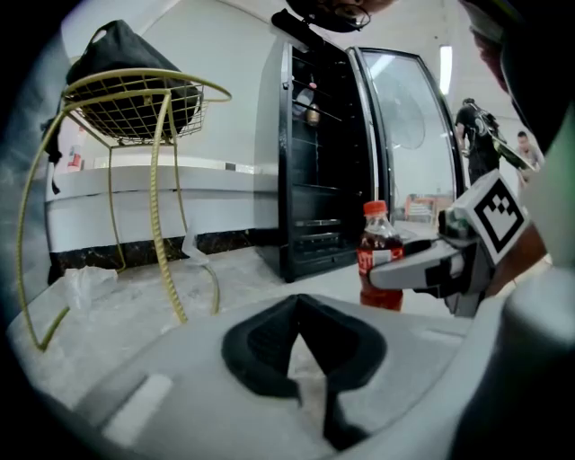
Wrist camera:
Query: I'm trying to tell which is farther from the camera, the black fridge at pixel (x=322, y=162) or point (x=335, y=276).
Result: The black fridge at pixel (x=322, y=162) is the more distant one.
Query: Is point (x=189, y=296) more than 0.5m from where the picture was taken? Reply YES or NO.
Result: NO
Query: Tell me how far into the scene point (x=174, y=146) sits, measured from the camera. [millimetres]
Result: Roughly 324mm.
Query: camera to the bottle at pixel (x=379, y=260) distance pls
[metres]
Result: It's about 0.140m away.
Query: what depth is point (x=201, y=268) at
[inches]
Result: It's roughly 16.8in from the lens.
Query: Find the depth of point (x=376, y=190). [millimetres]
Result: About 469mm from the camera.
